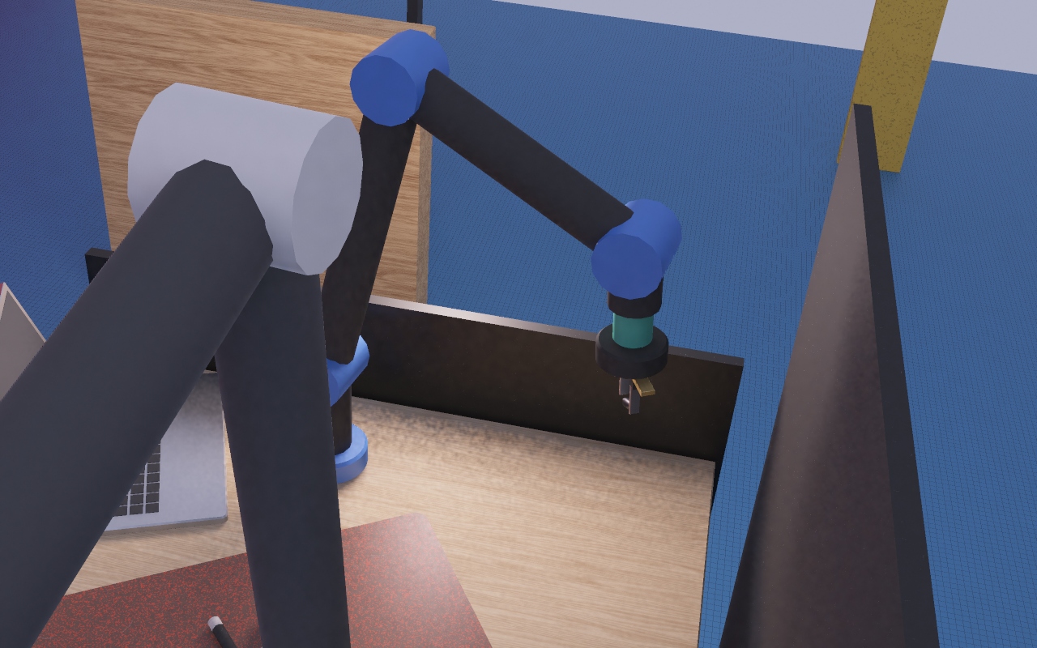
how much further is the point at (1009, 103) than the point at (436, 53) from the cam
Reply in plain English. Around 12.0 ft deeper.
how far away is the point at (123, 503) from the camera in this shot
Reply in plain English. It's 4.9 ft away.
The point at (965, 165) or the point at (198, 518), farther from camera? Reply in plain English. The point at (965, 165) is more distant.
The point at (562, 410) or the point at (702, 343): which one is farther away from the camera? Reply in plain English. The point at (702, 343), it's more distant.
